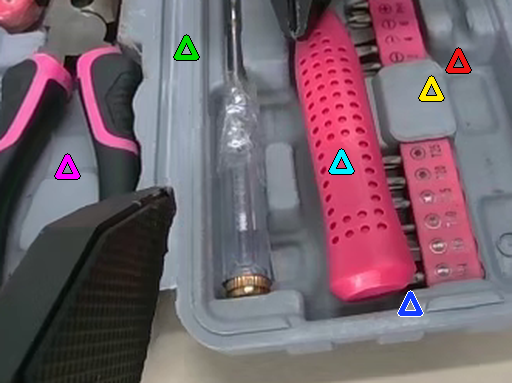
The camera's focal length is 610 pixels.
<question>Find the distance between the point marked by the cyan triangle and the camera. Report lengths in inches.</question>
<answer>7.2</answer>
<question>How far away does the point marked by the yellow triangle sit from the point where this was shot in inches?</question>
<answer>7.7</answer>
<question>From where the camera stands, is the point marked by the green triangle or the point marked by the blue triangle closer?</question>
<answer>point marked by the blue triangle</answer>
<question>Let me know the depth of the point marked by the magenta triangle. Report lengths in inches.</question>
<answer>8.6</answer>
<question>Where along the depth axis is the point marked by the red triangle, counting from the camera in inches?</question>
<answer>8.2</answer>
